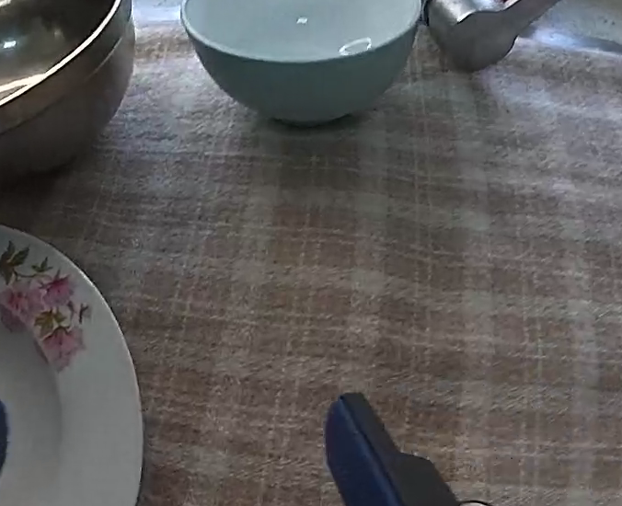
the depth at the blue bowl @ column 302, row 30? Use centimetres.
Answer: Estimated at 27.4 centimetres.
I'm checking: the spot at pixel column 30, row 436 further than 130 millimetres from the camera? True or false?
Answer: true
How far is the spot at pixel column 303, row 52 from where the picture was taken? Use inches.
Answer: The depth is 10.7 inches.
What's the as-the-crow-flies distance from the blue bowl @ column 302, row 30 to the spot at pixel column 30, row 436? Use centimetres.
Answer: About 22.6 centimetres, straight-line.
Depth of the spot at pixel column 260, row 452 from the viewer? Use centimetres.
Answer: Looks like 19.7 centimetres.
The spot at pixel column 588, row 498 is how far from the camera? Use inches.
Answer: 7.5 inches.
